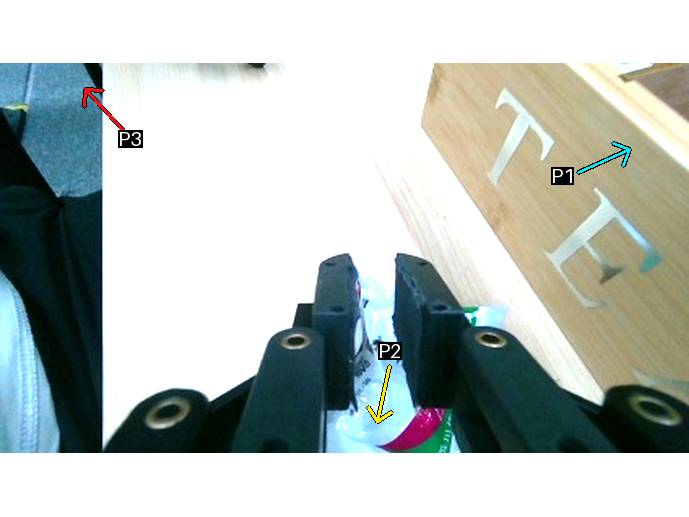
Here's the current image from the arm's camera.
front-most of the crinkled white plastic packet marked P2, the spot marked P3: The crinkled white plastic packet marked P2
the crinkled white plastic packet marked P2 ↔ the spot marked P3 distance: 1.51 meters
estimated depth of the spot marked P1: 0.09 meters
